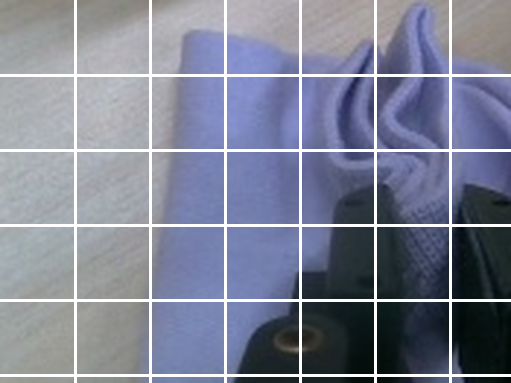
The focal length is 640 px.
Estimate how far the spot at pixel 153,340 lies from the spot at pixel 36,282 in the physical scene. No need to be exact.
3cm
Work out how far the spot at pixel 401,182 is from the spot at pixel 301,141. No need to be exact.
4cm
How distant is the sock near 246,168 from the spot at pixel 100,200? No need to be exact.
3cm
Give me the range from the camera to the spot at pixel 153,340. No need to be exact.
14cm
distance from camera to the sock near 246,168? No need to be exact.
14cm
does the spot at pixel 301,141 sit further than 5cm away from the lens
yes
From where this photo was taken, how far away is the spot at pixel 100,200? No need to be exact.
15cm
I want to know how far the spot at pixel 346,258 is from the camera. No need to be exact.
8cm
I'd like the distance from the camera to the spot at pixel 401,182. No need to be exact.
9cm
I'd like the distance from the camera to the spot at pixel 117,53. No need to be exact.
15cm
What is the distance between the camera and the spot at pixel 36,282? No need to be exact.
14cm
